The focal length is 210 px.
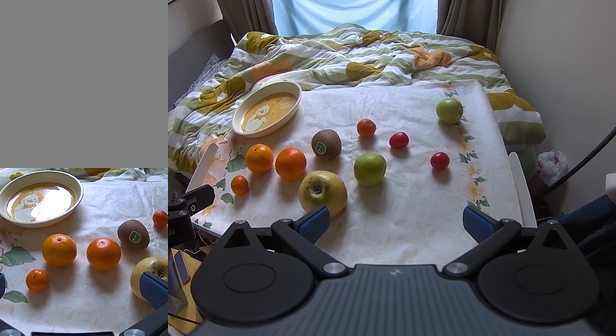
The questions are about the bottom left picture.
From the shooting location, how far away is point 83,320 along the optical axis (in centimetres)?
30.2

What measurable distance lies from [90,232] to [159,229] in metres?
0.143

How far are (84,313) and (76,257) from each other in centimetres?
10.9

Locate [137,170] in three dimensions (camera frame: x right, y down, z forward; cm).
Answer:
(22.7, -33.2, 81.0)

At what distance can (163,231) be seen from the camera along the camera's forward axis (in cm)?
40.9

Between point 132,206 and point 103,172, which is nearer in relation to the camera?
point 132,206

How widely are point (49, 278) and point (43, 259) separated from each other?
0.041 meters

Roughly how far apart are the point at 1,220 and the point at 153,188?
0.382 m

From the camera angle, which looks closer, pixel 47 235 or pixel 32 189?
pixel 47 235

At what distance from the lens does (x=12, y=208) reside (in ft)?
1.500

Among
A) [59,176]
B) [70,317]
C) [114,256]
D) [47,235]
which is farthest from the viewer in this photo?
[59,176]

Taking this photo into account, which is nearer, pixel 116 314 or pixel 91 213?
pixel 116 314

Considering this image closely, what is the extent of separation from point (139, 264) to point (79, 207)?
0.216m

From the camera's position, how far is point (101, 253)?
1.096ft

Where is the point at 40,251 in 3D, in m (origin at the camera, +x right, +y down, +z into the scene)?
(-0.081, 0.000, 0.385)

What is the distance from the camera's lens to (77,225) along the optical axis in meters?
0.424

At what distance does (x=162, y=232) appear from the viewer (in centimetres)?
40.8

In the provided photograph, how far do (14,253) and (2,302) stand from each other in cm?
10.3

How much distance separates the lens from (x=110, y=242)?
0.343 metres

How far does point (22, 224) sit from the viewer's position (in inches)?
15.21

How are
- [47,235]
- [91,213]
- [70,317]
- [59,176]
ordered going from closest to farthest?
[70,317]
[47,235]
[91,213]
[59,176]

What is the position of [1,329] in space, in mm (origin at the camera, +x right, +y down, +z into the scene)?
(-27, 27, 65)

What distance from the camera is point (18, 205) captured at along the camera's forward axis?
463 mm
